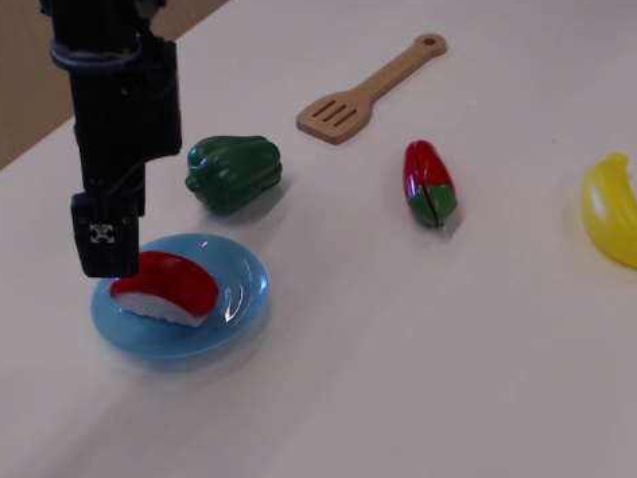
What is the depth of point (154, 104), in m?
0.377
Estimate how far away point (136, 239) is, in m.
0.396
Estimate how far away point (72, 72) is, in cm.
35.6
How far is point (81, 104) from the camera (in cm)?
37.1
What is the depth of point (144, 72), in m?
0.365
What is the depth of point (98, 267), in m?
0.415
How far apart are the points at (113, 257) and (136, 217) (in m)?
0.034
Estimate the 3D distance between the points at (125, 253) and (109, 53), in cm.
10.0
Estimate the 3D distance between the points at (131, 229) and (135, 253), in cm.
1.7
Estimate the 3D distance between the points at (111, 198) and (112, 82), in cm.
5.2
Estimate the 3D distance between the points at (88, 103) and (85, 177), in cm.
3.4
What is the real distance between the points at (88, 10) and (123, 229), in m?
0.098
